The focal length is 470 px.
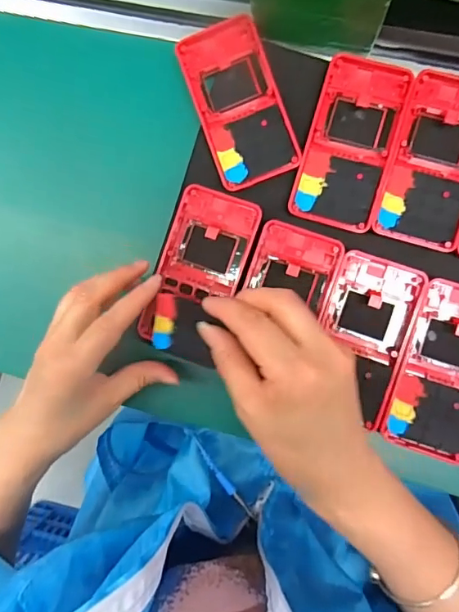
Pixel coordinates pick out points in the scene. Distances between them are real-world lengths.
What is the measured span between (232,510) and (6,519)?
0.17 meters

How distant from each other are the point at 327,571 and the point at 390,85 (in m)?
0.35

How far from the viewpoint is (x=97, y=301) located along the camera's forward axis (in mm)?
323

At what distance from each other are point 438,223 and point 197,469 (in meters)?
0.27

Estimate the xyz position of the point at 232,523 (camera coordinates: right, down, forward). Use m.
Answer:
(0.002, 0.168, 0.380)

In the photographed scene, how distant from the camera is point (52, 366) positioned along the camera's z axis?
315mm

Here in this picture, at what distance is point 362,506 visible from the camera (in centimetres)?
28.5

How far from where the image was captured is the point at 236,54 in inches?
13.85

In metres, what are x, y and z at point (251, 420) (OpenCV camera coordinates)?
(0.013, 0.068, 0.287)

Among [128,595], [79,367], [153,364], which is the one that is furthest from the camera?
[153,364]

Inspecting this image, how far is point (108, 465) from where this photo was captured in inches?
16.67

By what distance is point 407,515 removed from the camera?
0.31 meters

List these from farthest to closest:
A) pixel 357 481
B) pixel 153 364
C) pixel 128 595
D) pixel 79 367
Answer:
pixel 153 364, pixel 79 367, pixel 357 481, pixel 128 595

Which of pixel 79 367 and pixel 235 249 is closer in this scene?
pixel 79 367

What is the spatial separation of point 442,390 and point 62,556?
0.888 ft

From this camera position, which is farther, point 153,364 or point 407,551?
point 153,364

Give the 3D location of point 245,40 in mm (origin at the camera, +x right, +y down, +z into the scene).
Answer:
(12, -202, 348)

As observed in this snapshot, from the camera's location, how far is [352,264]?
353mm

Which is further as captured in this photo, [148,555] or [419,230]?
[419,230]

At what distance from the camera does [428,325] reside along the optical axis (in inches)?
13.85

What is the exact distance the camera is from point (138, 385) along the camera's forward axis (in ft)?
1.14

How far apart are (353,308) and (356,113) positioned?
14.8 centimetres

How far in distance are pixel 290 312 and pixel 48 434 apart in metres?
0.19
